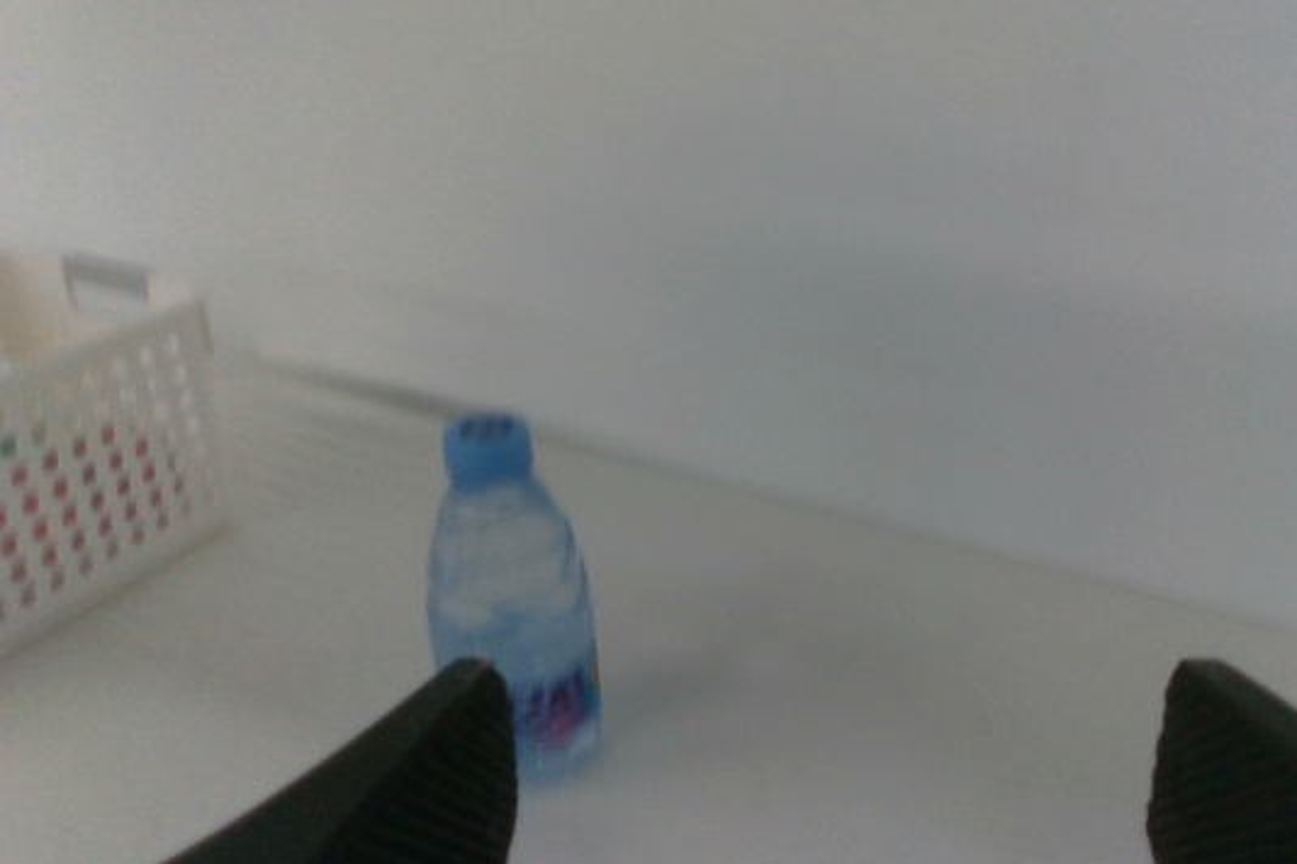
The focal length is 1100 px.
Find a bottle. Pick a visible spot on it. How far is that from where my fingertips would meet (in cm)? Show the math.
Where the fingertips would meet: pixel (840, 729), depth ~ 11.9 cm
Bottle: pixel (512, 616), depth ~ 42.0 cm
Ahead = object depth - fingertip depth = 42.0 - 11.9 = 30.1 cm
Right of the fingertips ~ -10.8 cm
Down from the fingertips ~ 3.7 cm
Distance = sqrt(ahead**2 + right**2 + down**2) = sqrt(30.1**2 + (-10.8)**2 + 3.7**2) = 32.2 cm
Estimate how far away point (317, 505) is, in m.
0.652
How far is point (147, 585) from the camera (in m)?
0.585
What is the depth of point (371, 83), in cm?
68.9
